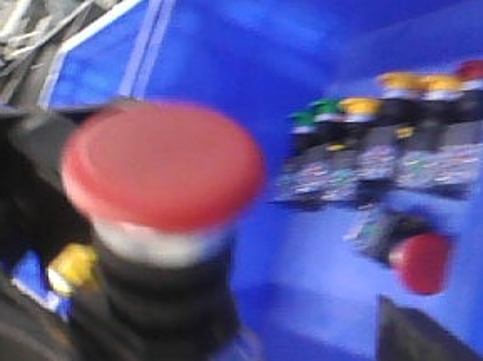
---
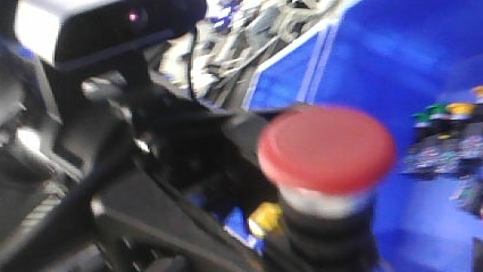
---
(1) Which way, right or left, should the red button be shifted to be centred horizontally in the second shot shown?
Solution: left
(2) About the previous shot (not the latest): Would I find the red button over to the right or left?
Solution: left
